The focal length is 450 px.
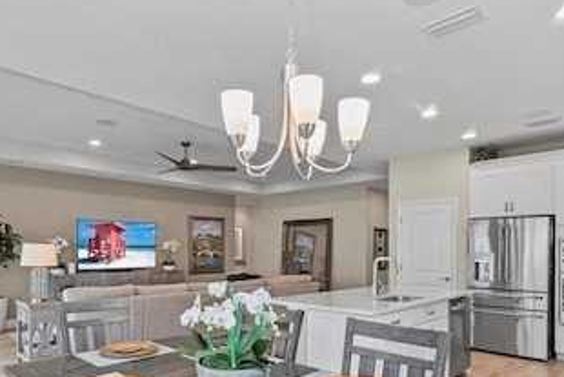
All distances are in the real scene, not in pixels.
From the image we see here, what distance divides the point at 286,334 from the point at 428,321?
196 cm

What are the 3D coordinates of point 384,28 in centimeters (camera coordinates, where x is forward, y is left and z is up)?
(285, -59, 91)

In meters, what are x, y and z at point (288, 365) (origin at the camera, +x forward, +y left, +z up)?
(1.92, -0.02, -0.80)

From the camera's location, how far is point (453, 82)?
3.76 metres

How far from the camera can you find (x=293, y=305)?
11.2 feet

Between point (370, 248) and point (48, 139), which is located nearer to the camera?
point (48, 139)

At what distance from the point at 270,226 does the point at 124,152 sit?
441cm

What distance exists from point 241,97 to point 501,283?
4.44 m

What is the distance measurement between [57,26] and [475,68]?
9.29ft

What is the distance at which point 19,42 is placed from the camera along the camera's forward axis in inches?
114

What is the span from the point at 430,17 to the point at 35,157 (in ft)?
18.3

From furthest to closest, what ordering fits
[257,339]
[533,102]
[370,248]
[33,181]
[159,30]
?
1. [370,248]
2. [33,181]
3. [533,102]
4. [159,30]
5. [257,339]

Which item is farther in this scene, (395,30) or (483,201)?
(483,201)

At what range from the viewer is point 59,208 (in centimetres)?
720

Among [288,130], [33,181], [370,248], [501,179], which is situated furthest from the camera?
[370,248]

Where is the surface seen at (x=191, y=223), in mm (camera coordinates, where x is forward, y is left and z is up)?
(9089, 1874, -769)

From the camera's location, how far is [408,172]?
635cm

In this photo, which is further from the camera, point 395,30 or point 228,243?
point 228,243

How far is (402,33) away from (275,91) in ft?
4.08

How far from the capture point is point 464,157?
589cm

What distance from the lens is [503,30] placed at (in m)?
2.94

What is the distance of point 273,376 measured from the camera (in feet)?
5.78

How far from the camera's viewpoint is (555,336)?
16.1ft
